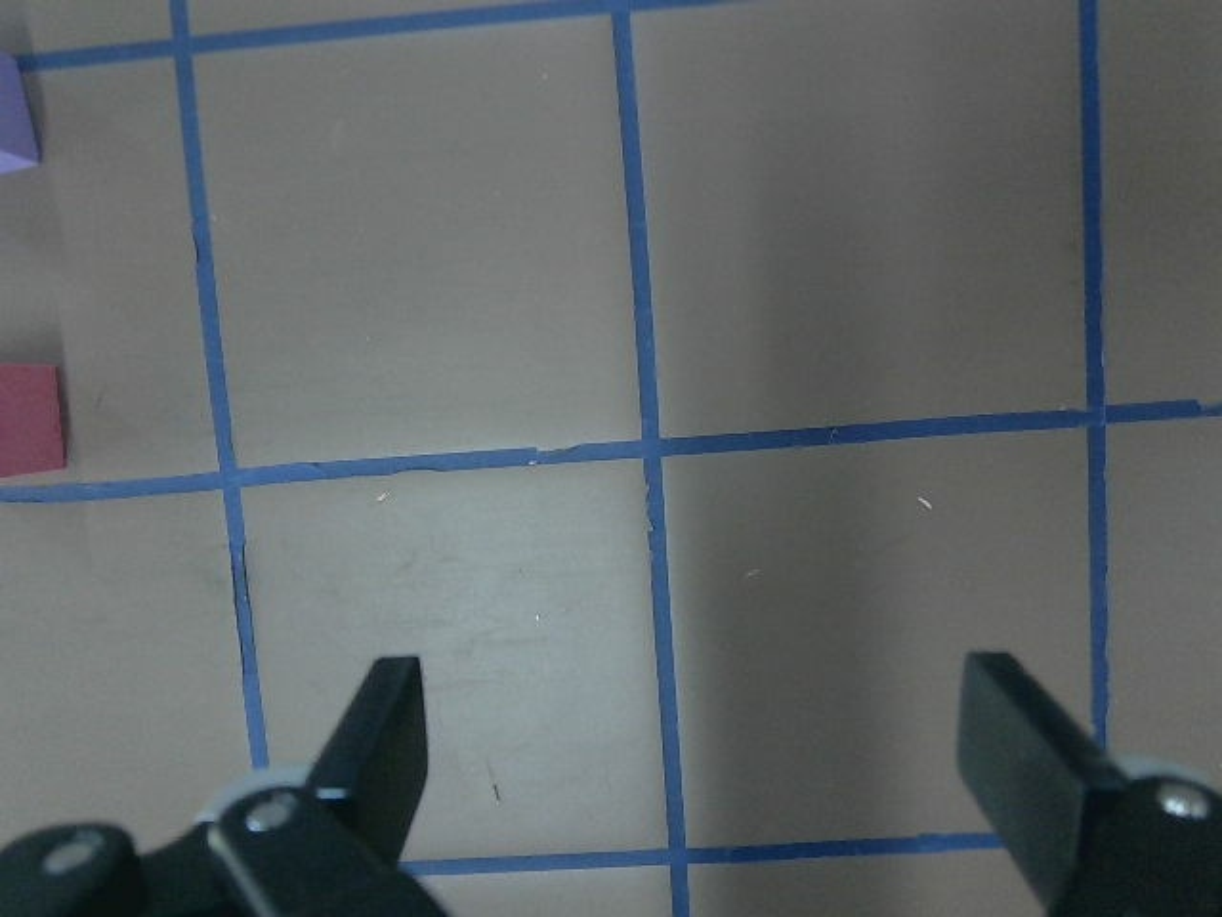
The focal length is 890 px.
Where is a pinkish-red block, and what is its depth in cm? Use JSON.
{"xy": [31, 434], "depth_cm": 48.3}
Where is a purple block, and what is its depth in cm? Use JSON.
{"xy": [20, 148], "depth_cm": 48.0}
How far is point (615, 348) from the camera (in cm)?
49.0
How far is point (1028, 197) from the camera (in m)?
0.472
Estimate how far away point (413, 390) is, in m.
0.498
